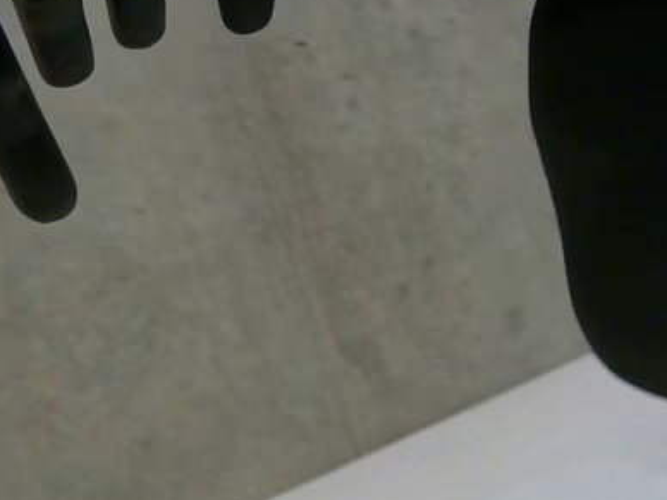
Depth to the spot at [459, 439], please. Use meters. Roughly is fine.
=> approximately 0.67 m
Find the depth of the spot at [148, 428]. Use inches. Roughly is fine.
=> approximately 25 in
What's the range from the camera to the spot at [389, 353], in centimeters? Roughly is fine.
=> approximately 72 cm
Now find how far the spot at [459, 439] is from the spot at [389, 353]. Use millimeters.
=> approximately 113 mm
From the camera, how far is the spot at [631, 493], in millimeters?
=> approximately 485 mm
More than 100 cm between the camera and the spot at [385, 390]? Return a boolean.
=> false
